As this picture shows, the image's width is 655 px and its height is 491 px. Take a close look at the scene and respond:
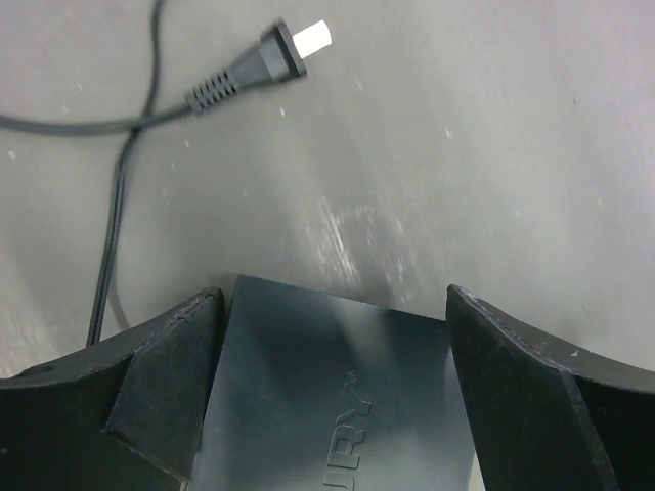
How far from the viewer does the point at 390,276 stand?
6.88 inches

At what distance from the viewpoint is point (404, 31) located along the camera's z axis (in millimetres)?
180

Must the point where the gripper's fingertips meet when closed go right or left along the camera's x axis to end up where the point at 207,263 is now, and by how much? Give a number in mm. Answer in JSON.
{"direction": "left", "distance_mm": 49}

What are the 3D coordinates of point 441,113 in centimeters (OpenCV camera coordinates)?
(5.1, -6.2, 18.5)

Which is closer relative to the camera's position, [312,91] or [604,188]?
[312,91]

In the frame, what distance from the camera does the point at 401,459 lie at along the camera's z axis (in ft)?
0.457

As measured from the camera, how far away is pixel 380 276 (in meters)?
0.173

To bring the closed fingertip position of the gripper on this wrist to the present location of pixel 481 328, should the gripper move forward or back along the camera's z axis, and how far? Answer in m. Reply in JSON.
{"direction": "back", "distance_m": 0.037}

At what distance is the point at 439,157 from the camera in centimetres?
18.4

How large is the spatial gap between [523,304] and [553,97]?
0.355ft

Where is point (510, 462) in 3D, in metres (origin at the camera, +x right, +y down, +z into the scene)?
(0.042, 0.052, 0.094)

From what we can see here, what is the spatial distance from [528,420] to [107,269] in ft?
0.450

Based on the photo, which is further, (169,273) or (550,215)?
(550,215)

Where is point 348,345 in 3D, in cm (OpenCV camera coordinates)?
(0.5, 3.4, 13.8)

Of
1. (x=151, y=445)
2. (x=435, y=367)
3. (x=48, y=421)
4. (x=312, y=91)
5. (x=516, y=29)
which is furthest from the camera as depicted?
(x=516, y=29)

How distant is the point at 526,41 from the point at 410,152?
0.092 m

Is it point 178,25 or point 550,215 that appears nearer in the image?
point 178,25

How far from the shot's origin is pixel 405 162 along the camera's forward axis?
0.179 metres

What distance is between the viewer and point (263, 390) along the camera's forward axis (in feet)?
0.427

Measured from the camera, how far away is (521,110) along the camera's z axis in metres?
0.199

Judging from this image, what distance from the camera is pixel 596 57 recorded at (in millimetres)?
216

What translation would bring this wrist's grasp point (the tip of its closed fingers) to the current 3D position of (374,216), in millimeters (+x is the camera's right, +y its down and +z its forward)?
(17, -32, 24)

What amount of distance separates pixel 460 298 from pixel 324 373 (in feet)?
0.170

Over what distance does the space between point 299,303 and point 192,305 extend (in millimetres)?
34

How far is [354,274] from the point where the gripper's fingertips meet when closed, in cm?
2.3

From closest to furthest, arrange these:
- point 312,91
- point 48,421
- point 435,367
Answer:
point 48,421 → point 435,367 → point 312,91

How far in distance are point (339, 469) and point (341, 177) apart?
4.34 inches
